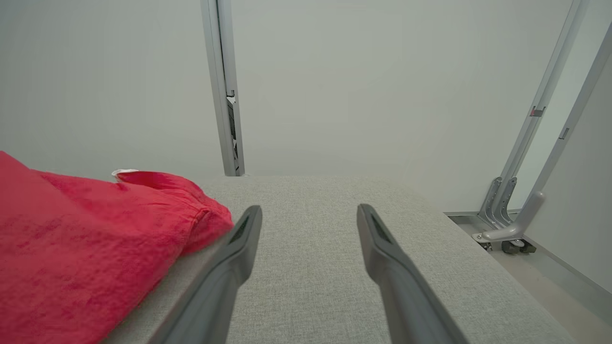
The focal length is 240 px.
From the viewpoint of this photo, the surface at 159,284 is 23.3 cm away.
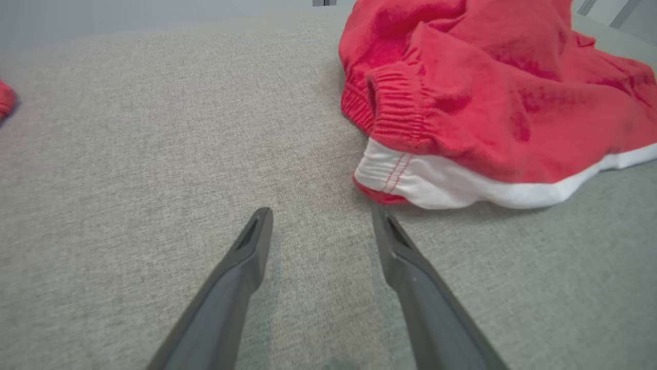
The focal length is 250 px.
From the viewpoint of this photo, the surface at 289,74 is 19.6 cm away.
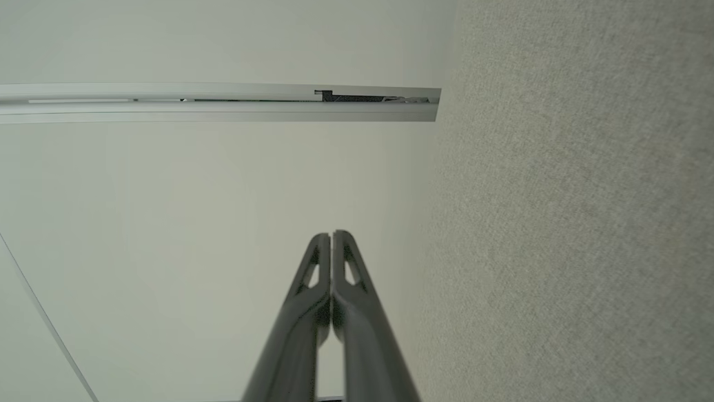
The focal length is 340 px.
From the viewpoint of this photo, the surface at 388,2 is 46.2 cm away.
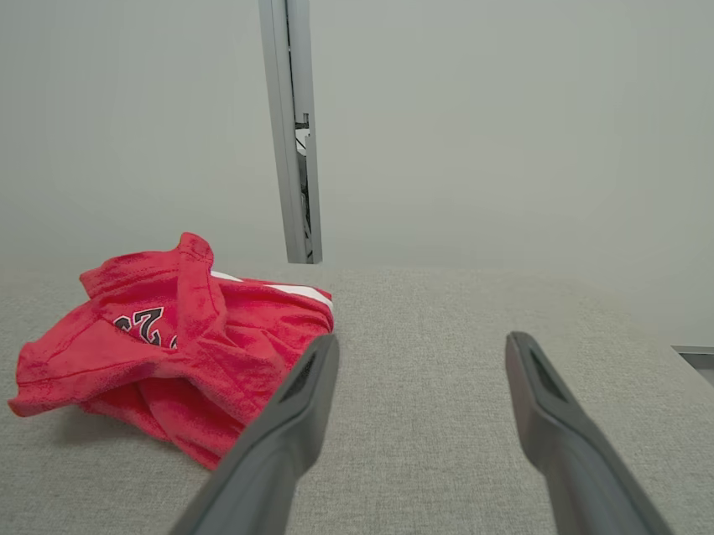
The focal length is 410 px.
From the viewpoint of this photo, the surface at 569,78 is 66.6 cm away.
